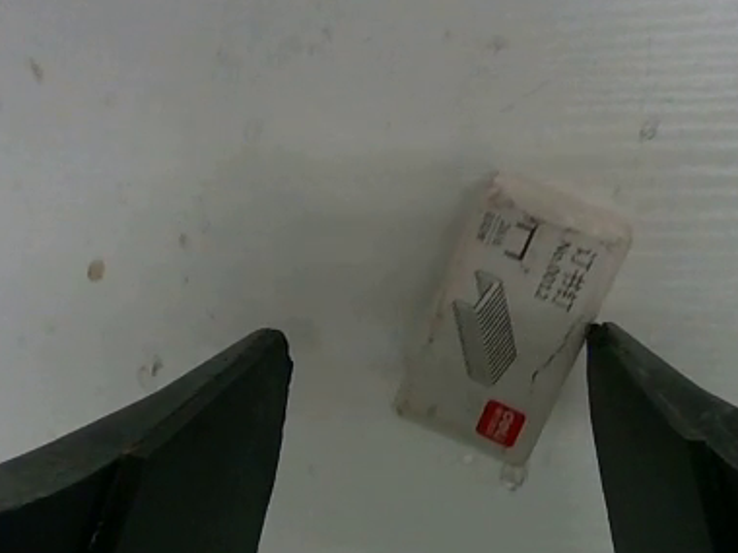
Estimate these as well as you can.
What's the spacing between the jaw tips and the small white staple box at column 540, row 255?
Around 26 mm
